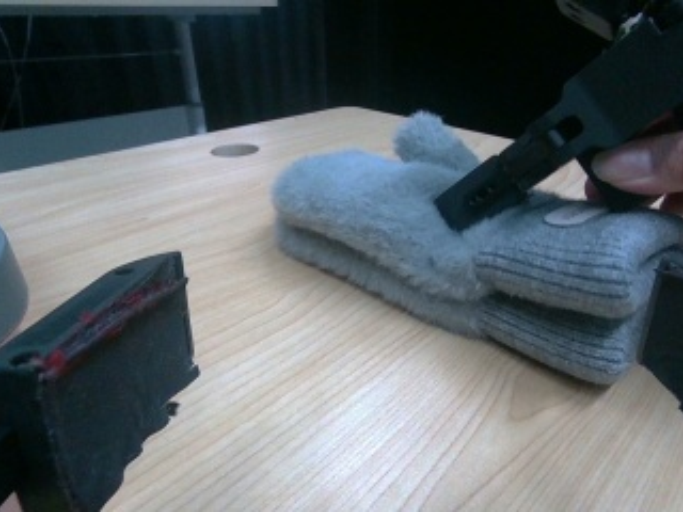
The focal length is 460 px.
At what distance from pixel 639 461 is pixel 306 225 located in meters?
0.19

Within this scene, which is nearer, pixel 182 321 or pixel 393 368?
pixel 182 321

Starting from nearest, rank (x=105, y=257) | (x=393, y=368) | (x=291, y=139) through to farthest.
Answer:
(x=393, y=368), (x=105, y=257), (x=291, y=139)

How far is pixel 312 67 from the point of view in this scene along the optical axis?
1.88 m

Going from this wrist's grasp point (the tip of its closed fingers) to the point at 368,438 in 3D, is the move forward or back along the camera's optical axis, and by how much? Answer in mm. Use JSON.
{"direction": "forward", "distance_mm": 56}

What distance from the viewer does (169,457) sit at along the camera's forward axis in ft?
0.54

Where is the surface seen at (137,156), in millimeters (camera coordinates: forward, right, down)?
(485, -207, -101)

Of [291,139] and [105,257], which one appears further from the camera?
[291,139]

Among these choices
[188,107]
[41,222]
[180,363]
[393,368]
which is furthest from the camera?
[188,107]

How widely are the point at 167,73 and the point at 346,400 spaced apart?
5.749 ft

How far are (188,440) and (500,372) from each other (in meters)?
0.13

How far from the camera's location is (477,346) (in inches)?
8.33

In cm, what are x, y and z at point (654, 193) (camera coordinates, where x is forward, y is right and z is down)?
(16.4, 11.6, -2.3)

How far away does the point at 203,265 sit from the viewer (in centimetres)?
28.4

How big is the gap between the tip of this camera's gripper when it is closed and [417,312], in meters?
0.12

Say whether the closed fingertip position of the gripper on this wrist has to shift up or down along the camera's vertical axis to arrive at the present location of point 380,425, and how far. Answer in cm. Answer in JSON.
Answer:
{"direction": "down", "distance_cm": 5.6}

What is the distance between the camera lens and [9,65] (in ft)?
4.73

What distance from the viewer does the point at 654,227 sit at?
0.555ft

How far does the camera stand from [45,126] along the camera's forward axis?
151.7cm

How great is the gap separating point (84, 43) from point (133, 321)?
177.3 centimetres

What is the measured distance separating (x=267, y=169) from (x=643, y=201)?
1.086 feet

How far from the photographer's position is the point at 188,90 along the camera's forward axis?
1592mm

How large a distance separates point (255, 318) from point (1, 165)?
1633 mm

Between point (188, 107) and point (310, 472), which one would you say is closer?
point (310, 472)

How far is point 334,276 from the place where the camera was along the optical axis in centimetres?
26.9

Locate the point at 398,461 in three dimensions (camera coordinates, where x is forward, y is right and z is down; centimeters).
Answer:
(16.0, 2.0, 7.2)

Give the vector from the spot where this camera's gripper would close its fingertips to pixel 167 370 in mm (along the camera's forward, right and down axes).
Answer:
(-29, -48, 13)
